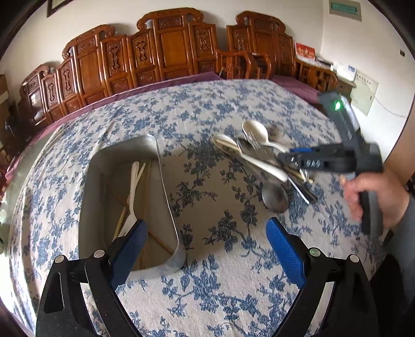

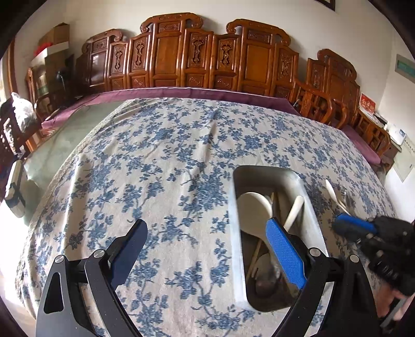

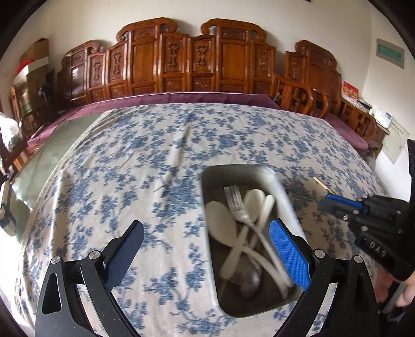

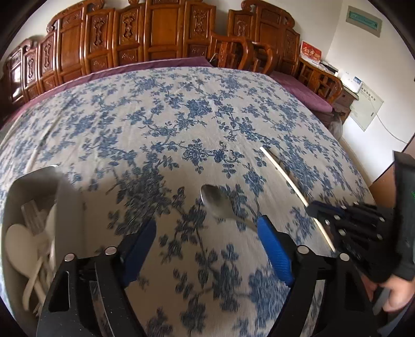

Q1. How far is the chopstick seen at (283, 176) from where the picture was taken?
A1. It's about 8.3 inches away.

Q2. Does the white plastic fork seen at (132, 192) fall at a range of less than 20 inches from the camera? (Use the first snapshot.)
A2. Yes

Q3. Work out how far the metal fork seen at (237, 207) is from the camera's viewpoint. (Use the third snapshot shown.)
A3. It's roughly 8.9 inches from the lens.

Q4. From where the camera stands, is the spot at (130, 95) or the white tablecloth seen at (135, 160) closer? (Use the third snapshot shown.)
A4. The nearer one is the white tablecloth seen at (135, 160).

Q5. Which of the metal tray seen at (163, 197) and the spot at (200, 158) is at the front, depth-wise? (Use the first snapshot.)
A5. Should be the metal tray seen at (163, 197).

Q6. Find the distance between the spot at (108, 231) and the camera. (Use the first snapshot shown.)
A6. Its depth is about 7.5 inches.

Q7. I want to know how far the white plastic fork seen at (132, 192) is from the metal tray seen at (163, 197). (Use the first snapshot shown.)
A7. I'd say 1.9 inches.

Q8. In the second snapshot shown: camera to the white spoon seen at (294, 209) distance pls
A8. 8.4 inches from the camera.

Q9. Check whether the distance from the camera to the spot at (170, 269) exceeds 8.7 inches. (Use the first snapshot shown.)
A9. No

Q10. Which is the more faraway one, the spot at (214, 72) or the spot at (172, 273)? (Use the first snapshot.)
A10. The spot at (214, 72) is deeper.

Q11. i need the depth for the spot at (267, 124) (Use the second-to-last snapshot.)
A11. Roughly 19.0 inches.

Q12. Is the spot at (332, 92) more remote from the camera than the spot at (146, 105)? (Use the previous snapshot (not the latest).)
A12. Yes

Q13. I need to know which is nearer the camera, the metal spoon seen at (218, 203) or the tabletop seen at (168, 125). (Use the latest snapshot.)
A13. Looks like the metal spoon.

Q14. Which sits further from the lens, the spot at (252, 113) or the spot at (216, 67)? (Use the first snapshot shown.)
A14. That's the spot at (216, 67).

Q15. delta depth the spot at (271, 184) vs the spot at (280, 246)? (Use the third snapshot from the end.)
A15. 7.1 inches behind.

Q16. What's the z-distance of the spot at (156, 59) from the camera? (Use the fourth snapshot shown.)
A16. 32.5 inches, roughly.

